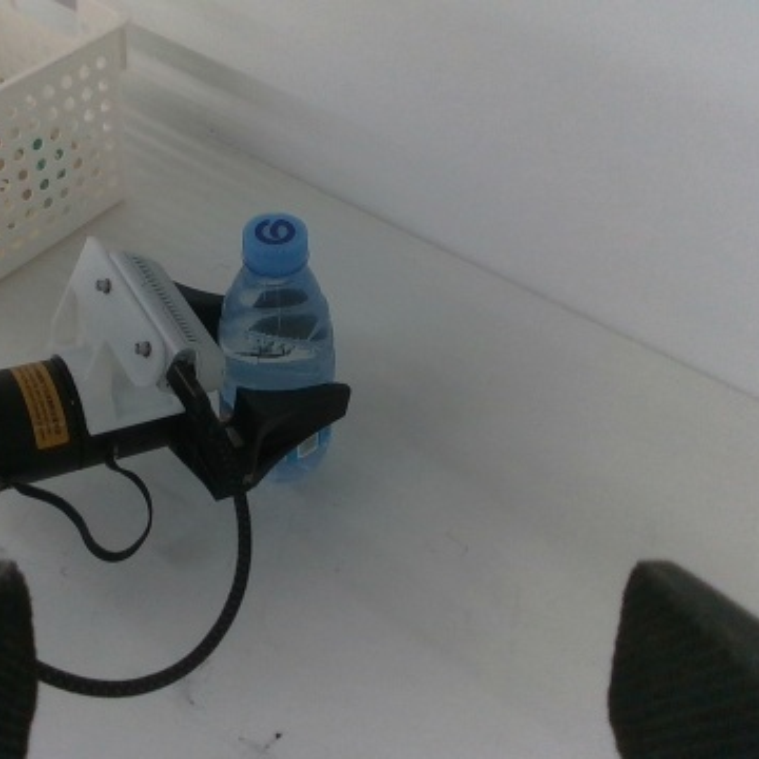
The gripper's remaining advance to be level with the bottle at (277, 336) is 350 mm.
I need to move sideways to line up with the bottle at (277, 336), and the move is 6 mm left.
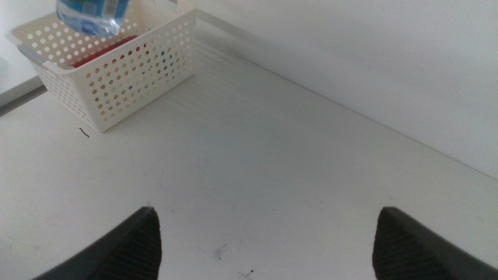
The gripper's remaining advance to be level with the bottle at (92, 15) is 253 mm.
I need to move sideways to line up with the bottle at (92, 15), and the move is 155 mm left.
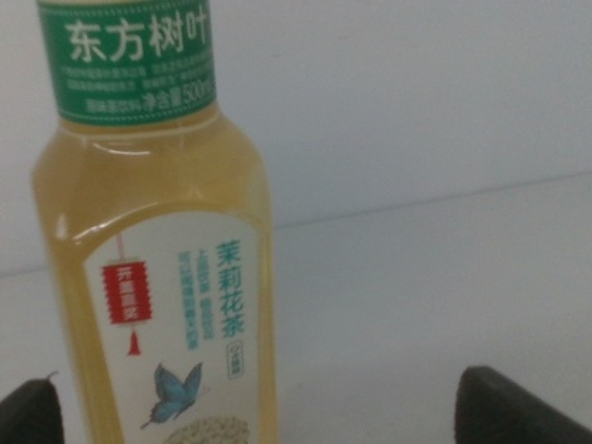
The gripper's remaining advance to be level with the bottle at (152, 180) is 47 mm.
I need to move sideways to line up with the bottle at (152, 180), and the move is 24 mm left.
